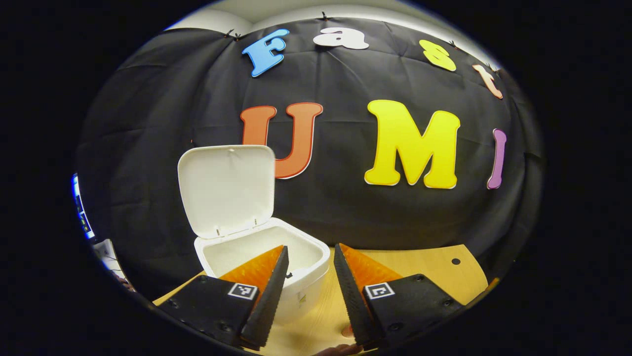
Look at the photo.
Between the wooden desktop @ (x=429, y=269) and the garbage bin @ (x=301, y=292), the lens is nearest to the garbage bin.
Point (x=340, y=181) lies at roughly 474 mm from the camera.
Point (x=437, y=131) has a depth from the camera of 360 mm.
The black cloth wall @ (x=345, y=207) sits 489 mm from the camera.
Point (x=220, y=98) has a depth from the camera of 508 mm.
From where the picture was taken, point (x=298, y=88) is about 464 mm away.
The camera is separated from point (x=308, y=283) by 186 mm.
